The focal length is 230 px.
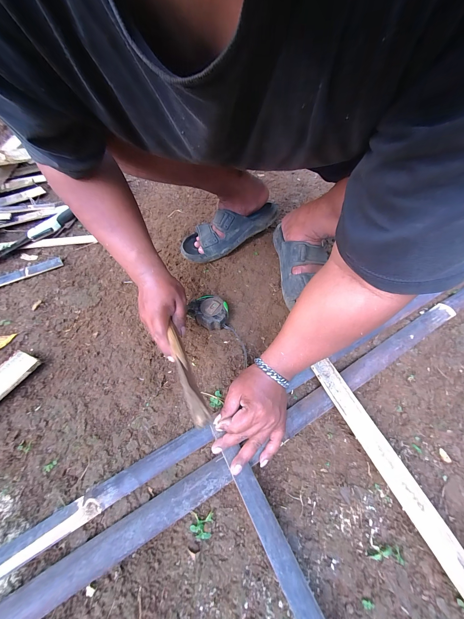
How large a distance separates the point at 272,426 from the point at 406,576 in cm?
23.2

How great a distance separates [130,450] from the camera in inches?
14.20

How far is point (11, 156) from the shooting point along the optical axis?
0.678 metres

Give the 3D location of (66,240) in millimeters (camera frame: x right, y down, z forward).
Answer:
(-448, -188, 625)

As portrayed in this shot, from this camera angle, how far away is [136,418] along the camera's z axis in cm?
38.8

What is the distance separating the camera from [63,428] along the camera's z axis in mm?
381

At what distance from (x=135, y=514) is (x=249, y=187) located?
0.638 metres

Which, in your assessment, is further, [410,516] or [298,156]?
[410,516]

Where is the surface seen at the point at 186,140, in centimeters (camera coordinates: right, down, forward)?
(-4.3, -16.2, 22.2)

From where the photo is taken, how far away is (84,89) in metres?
0.190

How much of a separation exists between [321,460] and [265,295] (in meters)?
0.325

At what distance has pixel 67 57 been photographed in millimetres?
168

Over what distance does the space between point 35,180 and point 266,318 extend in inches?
32.22

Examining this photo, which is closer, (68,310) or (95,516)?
(95,516)

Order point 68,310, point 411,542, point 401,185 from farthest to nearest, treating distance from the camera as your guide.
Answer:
point 68,310 > point 411,542 > point 401,185

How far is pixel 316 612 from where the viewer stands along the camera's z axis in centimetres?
24.8

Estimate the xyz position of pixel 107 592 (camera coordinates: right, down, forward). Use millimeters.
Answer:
(-151, 342, 279)

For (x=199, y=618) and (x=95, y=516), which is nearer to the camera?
(x=199, y=618)

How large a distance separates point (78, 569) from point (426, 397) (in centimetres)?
56.3

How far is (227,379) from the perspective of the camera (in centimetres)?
42.5

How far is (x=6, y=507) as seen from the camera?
32.9cm

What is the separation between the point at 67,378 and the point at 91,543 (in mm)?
249

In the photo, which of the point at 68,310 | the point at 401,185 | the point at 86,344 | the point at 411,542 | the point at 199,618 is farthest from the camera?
the point at 68,310
